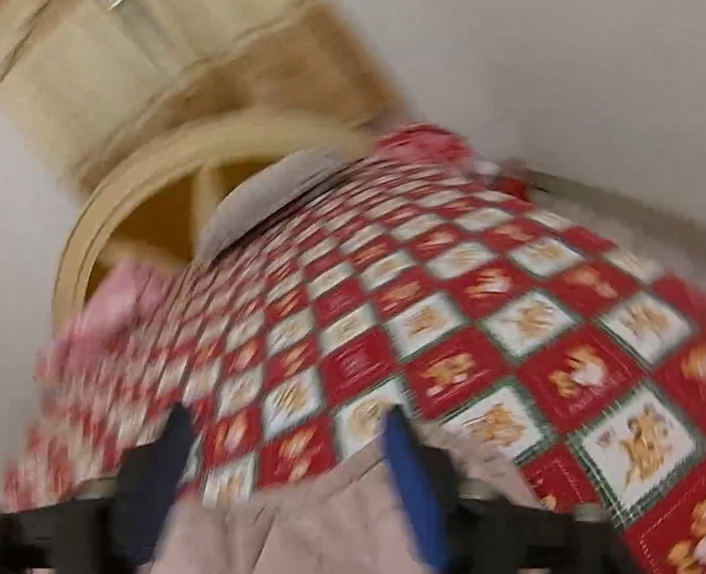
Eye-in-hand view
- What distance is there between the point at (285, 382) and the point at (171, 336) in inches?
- They're about 22.0 inches apart.
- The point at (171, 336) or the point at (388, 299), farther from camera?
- The point at (171, 336) is more distant.
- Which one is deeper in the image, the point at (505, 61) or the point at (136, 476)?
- The point at (505, 61) is further away.
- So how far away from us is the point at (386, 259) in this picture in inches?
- Roughly 27.1 inches.
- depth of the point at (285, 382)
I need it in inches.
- Depth: 20.8 inches.
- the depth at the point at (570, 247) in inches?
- Its depth is about 19.0 inches.
